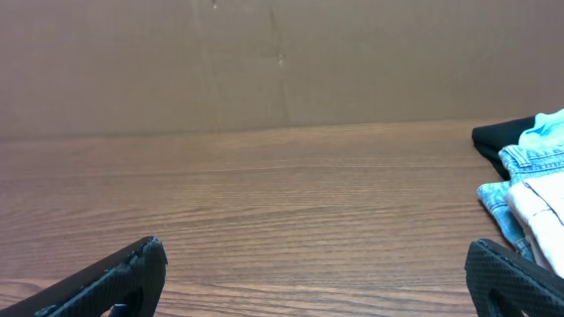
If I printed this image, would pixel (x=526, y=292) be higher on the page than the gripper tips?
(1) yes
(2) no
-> (2)
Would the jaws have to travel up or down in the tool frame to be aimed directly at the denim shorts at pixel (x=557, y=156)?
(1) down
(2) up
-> (1)
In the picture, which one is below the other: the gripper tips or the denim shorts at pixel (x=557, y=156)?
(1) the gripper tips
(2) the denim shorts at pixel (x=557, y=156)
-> (1)
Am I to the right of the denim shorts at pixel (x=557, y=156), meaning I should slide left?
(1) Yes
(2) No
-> (2)
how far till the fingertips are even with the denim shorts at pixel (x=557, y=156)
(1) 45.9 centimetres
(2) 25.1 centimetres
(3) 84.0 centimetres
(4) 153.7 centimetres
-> (2)
